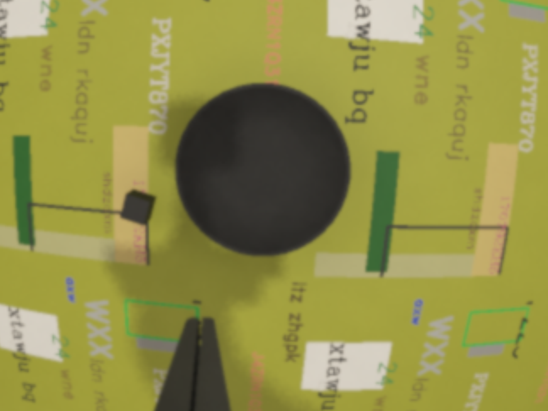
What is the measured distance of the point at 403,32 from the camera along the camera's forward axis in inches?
11.88

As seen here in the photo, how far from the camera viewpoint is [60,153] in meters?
0.323

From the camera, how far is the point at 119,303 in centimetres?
35.3

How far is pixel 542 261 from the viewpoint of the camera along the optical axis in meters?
0.344

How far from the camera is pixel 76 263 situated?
1.132 feet

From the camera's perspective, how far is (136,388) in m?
0.373

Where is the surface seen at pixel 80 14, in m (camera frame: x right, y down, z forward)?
(-0.148, -0.144, 0.298)

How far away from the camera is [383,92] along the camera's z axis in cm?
31.2

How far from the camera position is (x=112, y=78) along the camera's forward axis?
1.017ft
